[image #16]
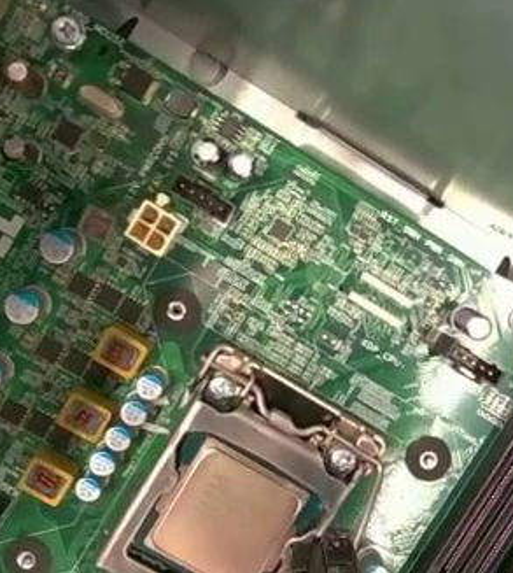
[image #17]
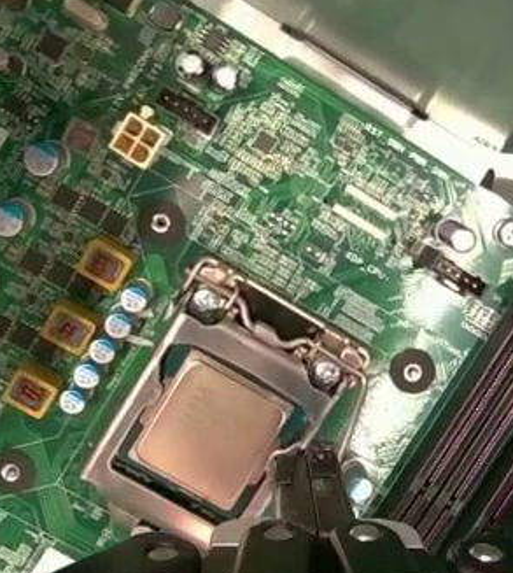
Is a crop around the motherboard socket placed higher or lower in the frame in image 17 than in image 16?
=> higher
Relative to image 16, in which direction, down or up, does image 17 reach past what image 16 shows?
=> down
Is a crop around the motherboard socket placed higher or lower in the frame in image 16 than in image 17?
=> lower
